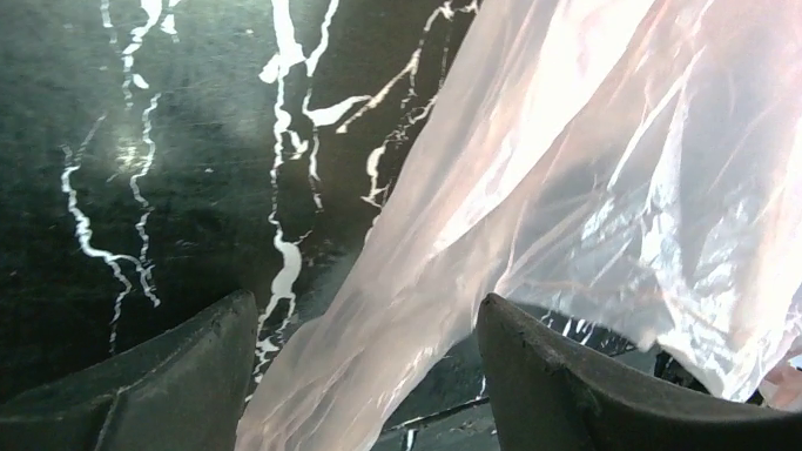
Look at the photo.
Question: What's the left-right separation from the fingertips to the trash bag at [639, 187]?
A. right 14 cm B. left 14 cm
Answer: A.

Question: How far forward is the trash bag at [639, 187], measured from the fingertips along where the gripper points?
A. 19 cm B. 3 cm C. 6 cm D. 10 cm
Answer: D.

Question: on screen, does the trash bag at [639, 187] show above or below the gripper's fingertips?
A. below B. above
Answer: B.

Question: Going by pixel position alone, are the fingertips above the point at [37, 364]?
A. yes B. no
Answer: A.

